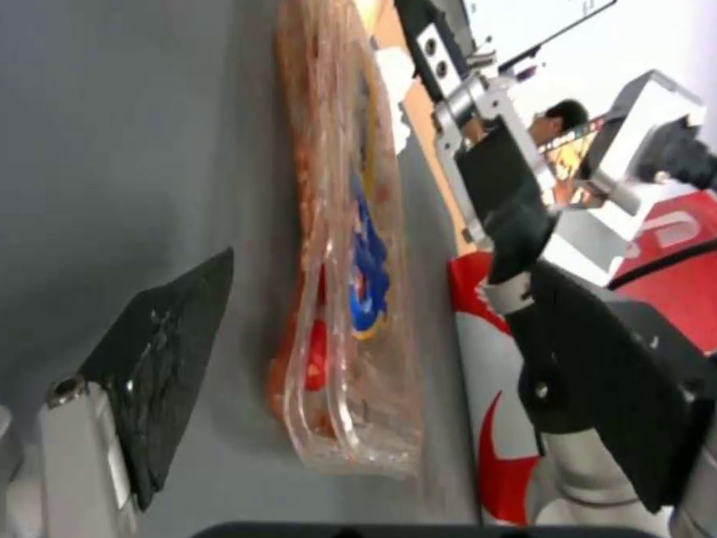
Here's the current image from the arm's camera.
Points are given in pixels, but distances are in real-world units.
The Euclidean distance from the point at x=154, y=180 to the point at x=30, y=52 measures 40 mm.
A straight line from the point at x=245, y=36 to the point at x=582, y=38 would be 3418 mm long.
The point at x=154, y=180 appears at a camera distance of 130 mm.
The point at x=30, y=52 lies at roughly 103 mm from the camera.
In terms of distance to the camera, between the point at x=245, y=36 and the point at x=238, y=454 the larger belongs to the point at x=245, y=36.
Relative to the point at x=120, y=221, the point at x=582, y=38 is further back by 2791 mm.
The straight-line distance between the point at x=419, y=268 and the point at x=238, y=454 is 281 mm.
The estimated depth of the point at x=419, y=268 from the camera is 394 mm.
